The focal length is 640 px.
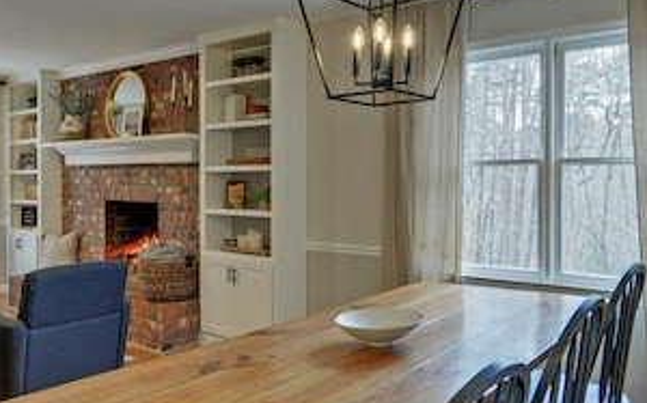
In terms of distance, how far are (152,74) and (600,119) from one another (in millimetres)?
4016

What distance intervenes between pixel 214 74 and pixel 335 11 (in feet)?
3.93

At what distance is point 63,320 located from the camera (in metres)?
3.41

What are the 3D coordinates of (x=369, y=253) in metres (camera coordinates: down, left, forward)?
(0.36, -0.32, 4.35)

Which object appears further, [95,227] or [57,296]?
[95,227]

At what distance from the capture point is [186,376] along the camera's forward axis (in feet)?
5.55

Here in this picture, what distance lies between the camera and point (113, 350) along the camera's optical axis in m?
3.68

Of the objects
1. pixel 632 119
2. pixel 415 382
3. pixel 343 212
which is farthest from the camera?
pixel 343 212

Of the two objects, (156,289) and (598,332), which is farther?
(156,289)

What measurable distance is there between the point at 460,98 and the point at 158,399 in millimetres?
2756

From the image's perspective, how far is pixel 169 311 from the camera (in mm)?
5029

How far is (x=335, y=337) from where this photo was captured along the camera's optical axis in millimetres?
2130

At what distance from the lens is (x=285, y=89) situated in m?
4.65

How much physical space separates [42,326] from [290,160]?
2015 mm

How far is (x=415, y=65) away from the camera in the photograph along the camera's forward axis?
3942 millimetres

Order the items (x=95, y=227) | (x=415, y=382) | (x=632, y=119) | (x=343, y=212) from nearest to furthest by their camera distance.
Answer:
(x=415, y=382), (x=632, y=119), (x=343, y=212), (x=95, y=227)

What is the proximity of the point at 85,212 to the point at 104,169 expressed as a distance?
54cm

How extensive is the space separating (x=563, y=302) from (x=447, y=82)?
5.30 feet

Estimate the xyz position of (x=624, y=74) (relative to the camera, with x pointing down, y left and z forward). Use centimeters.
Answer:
(-66, -158, 338)

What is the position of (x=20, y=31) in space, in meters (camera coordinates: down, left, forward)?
(-1.26, 2.28, 5.18)

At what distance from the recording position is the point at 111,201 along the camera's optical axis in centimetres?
637

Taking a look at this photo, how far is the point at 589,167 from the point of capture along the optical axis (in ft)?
11.4
